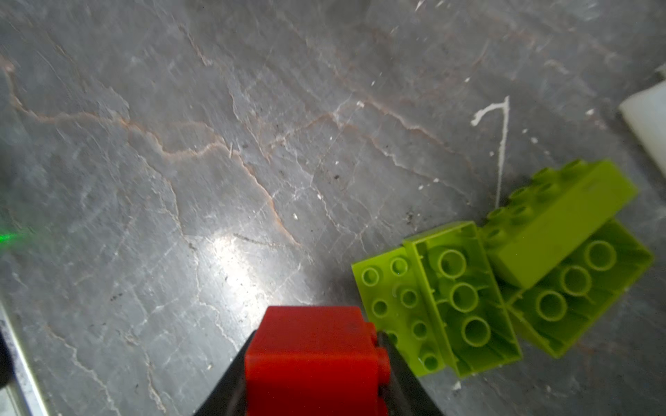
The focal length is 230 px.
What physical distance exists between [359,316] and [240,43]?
6.56 inches

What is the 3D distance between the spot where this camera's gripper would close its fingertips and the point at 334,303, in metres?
0.046

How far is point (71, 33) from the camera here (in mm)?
162

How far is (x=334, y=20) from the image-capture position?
149mm

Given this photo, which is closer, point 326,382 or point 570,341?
point 326,382

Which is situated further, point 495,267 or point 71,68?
point 71,68

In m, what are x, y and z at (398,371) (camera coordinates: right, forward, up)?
(0.024, 0.070, -0.046)

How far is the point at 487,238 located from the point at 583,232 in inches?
1.42

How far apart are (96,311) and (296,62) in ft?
0.644

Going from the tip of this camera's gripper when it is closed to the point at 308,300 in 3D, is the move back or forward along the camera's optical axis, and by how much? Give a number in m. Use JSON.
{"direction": "forward", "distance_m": 0.046}

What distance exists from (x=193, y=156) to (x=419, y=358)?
172 mm

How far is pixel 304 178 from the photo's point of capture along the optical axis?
0.145 m

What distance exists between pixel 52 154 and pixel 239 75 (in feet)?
0.450

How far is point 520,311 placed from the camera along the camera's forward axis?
11.3cm

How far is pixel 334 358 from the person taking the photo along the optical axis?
0.222 ft

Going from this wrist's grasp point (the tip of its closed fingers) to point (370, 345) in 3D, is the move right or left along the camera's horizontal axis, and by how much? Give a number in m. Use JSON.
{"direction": "right", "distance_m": 0.017}

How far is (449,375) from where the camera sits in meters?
0.133

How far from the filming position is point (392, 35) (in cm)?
14.5

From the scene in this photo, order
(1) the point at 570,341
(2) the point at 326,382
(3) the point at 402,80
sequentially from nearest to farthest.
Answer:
(2) the point at 326,382
(1) the point at 570,341
(3) the point at 402,80

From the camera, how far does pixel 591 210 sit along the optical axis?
0.103m

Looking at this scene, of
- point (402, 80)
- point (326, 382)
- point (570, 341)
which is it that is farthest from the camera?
point (402, 80)

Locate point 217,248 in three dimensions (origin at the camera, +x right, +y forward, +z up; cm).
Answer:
(-6.4, 14.6, -2.4)

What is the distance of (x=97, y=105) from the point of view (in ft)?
0.516

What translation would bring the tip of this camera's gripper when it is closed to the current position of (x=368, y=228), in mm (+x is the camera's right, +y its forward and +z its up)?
(30, 46, 38)

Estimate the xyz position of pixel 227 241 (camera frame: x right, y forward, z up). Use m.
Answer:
(-0.058, 0.146, -0.020)

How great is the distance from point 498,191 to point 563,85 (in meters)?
0.070

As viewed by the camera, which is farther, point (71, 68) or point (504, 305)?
point (71, 68)
